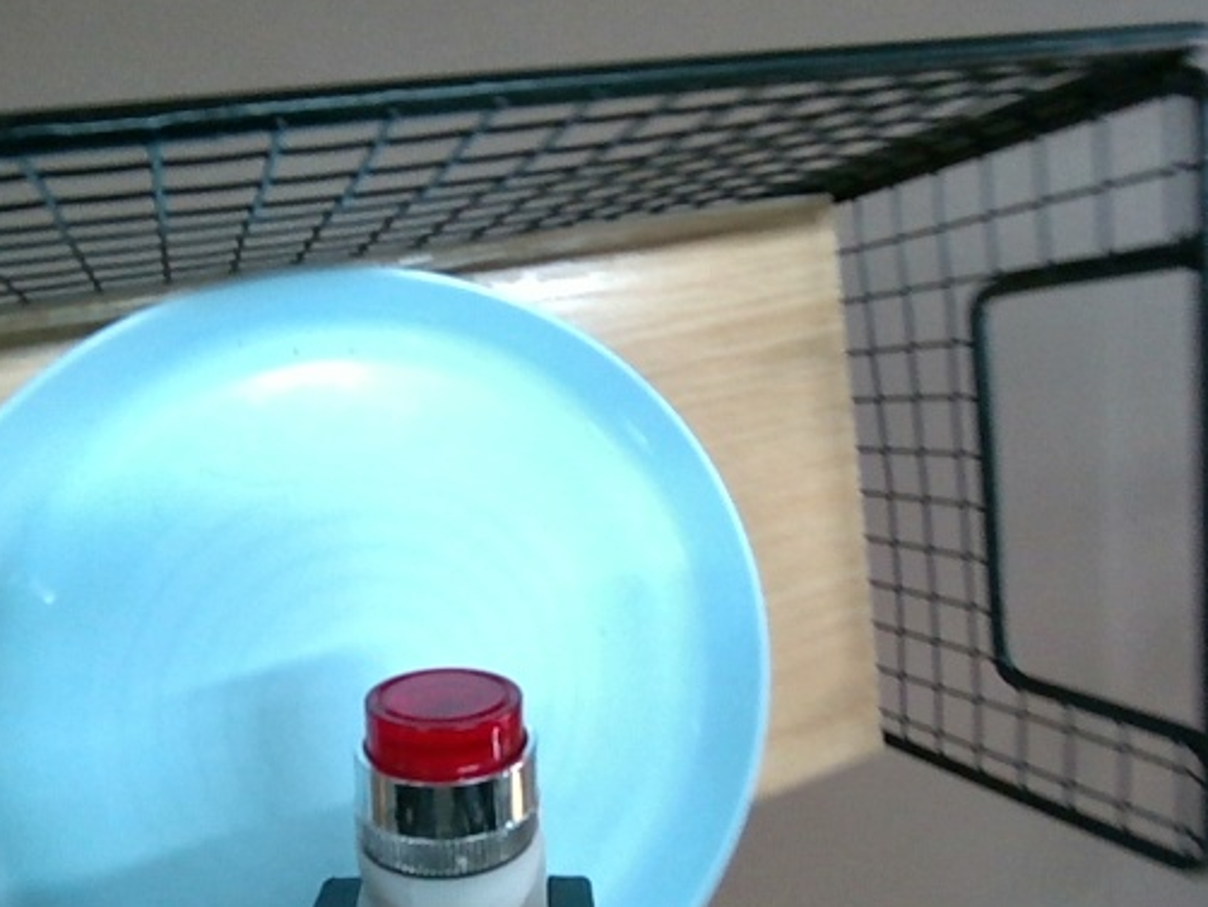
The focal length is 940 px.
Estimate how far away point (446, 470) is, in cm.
22.1
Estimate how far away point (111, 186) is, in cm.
15.6
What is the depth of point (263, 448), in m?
0.20
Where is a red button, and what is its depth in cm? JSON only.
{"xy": [446, 725], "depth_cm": 13.2}
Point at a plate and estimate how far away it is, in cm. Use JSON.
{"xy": [275, 496], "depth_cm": 20.8}
